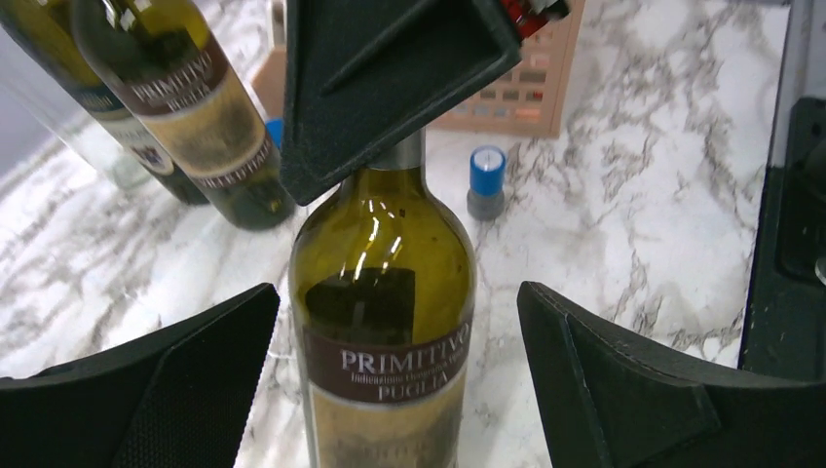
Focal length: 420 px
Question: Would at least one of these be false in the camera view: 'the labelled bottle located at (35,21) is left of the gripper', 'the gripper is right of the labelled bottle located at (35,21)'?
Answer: no

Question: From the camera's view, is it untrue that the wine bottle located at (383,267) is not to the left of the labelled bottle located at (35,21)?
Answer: no

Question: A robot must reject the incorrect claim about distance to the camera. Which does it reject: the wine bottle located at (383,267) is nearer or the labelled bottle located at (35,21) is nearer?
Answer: the labelled bottle is nearer

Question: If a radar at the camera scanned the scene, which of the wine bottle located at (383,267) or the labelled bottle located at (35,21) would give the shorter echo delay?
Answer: the wine bottle

